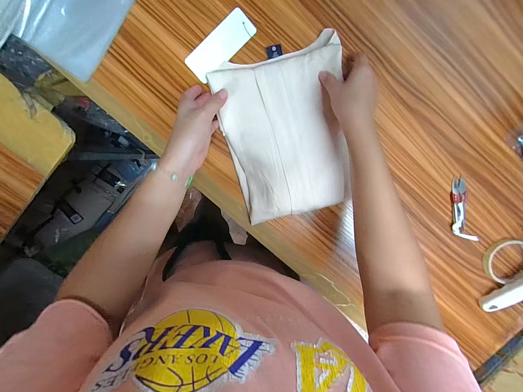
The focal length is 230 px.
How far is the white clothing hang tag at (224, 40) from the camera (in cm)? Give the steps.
Edges: (247, 17), (192, 72)
True size ≈ 12.6 cm
Apparent size = √((247 - 192)² + (72 - 17)²) = 78 px
Distance = focal length × true size / apparent size = 230 × 12.6 / 78 = 37.2 cm
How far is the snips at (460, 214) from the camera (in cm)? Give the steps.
Edges: (454, 178), (469, 240)
True size ≈ 11.7 cm
Apparent size = √((469 - 454)² + (240 - 178)²) = 64 px
Distance = focal length × true size / apparent size = 230 × 11.7 / 64 = 42.0 cm
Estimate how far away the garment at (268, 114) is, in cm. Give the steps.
Edges: (274, 57), (315, 209)
True size ≈ 25.3 cm
Apparent size = √((315 - 274)² + (209 - 57)²) = 157 px
Distance = focal length × true size / apparent size = 230 × 25.3 / 157 = 37.1 cm
